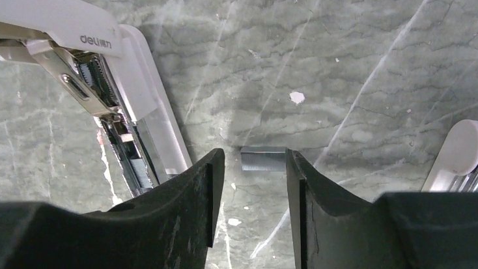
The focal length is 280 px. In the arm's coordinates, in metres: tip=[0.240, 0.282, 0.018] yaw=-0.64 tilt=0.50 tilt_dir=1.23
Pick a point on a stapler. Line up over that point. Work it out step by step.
Stapler: pixel (49, 30)
Spot straight below the gripper: (259, 148)
Offset right in the picture ≈ -0.058 m
Offset up in the picture ≈ 0.068 m
Picture right, in the arm's axes = (cos(yaw), sin(yaw)) = (cos(-0.64), sin(-0.64)) = (0.802, -0.597)
Picture up, in the arm's axes = (-sin(yaw), cos(yaw)) = (0.597, 0.802)
Move = offset right × picture right + offset up × picture up = -0.058 × (0.802, -0.597) + 0.068 × (0.597, 0.802) = (-0.006, 0.089) m
Goal = tip + move = (0.240, 0.282) + (-0.006, 0.089) = (0.234, 0.371) m
Length of the move = √((-0.006)² + 0.089²) = 0.089 m
Lined up to begin with (within 0.02 m)? 0.089 ≥ 0.02, so no
